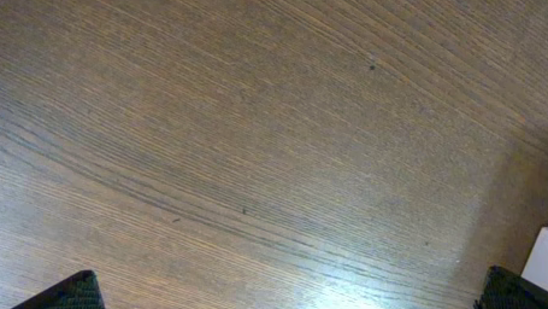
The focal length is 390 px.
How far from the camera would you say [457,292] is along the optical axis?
1.139 ft

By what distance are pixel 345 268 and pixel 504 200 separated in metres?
0.147

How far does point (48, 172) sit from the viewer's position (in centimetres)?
27.8

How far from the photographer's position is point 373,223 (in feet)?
1.035

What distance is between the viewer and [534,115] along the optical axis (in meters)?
0.298

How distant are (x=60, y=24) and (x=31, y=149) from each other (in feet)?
0.282

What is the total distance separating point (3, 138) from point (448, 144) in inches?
12.54

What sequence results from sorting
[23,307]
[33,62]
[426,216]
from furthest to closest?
[426,216], [33,62], [23,307]

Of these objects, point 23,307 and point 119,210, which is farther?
point 119,210

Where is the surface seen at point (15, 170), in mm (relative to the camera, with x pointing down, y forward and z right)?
(11, 276, -176)

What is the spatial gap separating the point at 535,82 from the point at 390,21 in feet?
0.423

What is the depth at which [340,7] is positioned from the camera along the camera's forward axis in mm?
260

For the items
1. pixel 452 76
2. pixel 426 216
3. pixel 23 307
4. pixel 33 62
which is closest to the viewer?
pixel 23 307

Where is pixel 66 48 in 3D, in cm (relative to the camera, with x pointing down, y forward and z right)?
(-6.7, 25.4, -13.1)

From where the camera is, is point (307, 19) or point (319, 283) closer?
point (307, 19)

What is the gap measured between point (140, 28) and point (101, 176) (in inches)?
4.20

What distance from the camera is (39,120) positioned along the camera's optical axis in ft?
0.874

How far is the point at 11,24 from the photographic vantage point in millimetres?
247

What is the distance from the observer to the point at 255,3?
0.837 feet

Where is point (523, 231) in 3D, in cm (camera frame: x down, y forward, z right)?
(6.8, 33.2, 22.1)

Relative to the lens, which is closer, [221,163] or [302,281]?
[221,163]

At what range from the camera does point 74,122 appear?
0.269m

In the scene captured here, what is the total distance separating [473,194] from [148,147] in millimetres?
259
